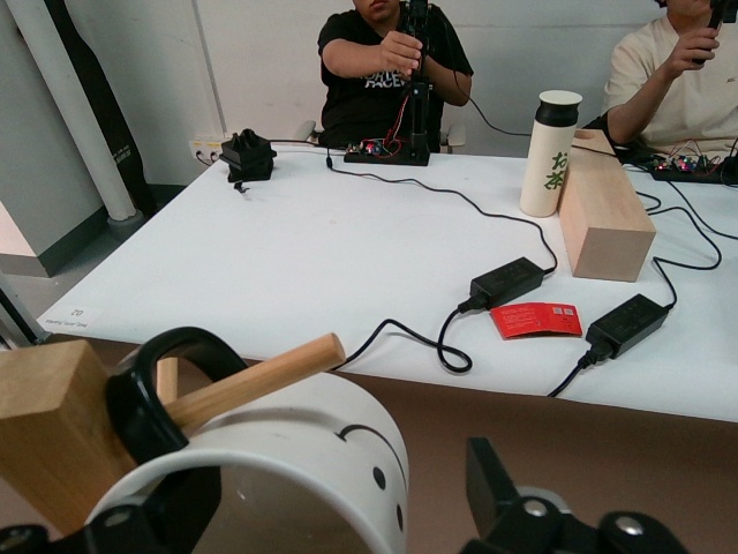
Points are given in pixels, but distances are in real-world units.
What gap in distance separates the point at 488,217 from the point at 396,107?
2.410 ft

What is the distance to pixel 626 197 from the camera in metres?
0.704

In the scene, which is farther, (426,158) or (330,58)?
(330,58)

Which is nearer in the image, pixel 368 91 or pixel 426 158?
pixel 426 158

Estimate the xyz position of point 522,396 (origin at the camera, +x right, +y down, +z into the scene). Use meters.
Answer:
(0.173, 0.132, 0.514)

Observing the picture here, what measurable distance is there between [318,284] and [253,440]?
0.576 m

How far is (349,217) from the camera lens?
855 millimetres

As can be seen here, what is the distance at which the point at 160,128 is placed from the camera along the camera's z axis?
2.144 metres

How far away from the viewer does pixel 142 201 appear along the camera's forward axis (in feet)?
7.354

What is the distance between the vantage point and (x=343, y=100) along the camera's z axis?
147.1cm

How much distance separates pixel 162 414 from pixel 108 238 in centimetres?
236.1

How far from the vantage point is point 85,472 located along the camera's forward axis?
0.418 ft

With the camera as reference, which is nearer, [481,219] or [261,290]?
[261,290]

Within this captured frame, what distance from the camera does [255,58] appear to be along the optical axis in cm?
186.4

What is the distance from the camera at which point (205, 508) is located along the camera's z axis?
0.460 feet

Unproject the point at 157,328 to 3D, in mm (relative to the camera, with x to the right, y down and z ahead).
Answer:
(-306, 66, 631)

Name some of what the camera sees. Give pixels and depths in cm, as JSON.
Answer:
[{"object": "white desk", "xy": [287, 254], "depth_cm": 76.3}, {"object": "cup", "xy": [300, 439], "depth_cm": 13.2}]

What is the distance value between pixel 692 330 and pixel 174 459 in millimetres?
684
